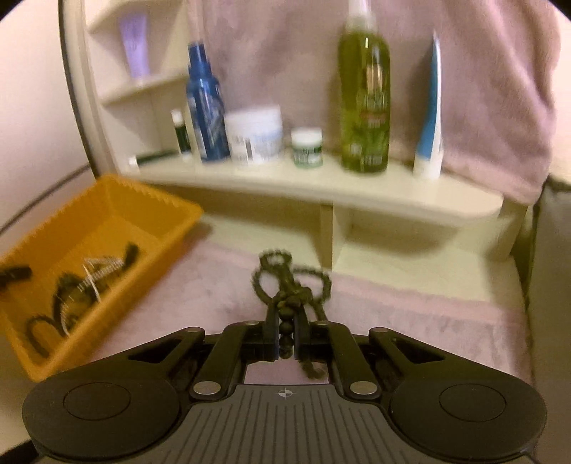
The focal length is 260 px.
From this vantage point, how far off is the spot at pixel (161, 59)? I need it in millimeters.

Somewhere near 307 millimeters.

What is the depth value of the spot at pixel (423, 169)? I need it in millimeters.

The depth is 226 millimeters.

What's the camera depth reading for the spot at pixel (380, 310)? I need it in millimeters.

Roughly 239 millimeters from the viewpoint.

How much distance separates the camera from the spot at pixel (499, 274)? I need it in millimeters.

Somewhere near 252 millimeters.

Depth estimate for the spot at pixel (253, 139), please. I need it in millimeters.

Estimated at 264 millimeters.

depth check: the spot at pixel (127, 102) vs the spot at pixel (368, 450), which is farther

It would be the spot at pixel (127, 102).

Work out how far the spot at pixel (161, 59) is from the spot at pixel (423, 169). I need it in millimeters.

Estimated: 395 millimeters.

